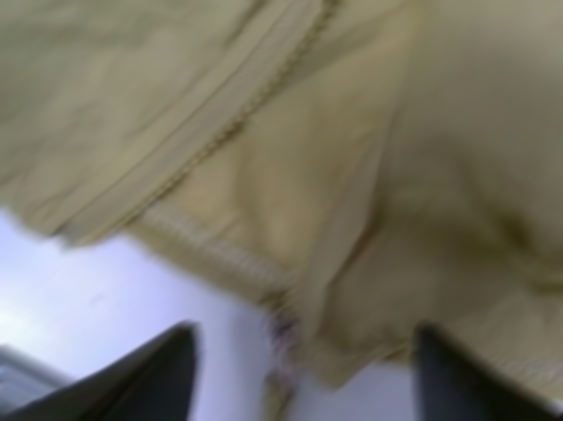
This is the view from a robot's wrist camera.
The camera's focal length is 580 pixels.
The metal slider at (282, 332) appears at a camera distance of 7 in.
